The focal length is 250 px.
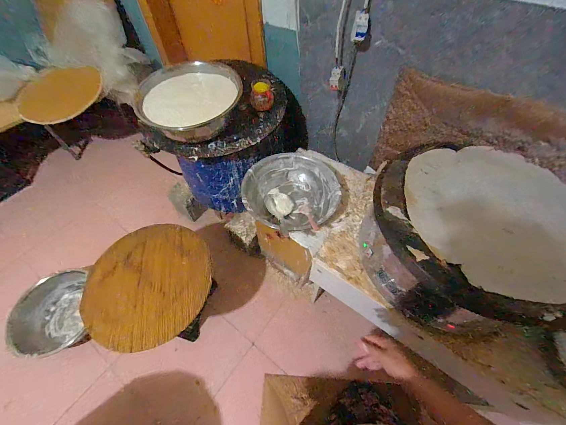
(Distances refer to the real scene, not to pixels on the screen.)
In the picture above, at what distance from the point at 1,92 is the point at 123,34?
785 mm

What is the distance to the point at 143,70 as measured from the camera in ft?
5.95

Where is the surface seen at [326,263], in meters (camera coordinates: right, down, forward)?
(0.156, 0.182, 0.913)

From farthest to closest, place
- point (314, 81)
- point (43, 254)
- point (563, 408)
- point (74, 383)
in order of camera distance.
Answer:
point (43, 254) > point (74, 383) > point (314, 81) > point (563, 408)

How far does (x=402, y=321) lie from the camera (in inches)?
34.58

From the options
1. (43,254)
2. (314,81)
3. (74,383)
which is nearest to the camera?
(314,81)

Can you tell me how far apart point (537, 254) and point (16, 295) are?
2.40 meters

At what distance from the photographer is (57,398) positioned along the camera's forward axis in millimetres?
1261

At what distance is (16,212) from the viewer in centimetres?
151.7

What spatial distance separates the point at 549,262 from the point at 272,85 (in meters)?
1.09

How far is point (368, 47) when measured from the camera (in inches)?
36.91

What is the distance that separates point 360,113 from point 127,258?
1.18 metres

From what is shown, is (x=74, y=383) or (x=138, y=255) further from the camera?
(x=74, y=383)

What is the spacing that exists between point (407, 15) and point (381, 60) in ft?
0.52

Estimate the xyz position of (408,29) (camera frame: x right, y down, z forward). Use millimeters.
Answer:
(405, -590, 820)

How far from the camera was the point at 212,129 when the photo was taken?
96.4 cm

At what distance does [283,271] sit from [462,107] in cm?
110.7

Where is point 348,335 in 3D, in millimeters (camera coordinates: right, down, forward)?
(340, 631, 1307)

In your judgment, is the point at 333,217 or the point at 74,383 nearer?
the point at 333,217

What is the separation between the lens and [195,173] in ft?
3.96

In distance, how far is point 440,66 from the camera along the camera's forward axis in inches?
31.78

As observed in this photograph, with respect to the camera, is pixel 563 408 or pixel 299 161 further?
pixel 299 161

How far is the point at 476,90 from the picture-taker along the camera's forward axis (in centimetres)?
75.7
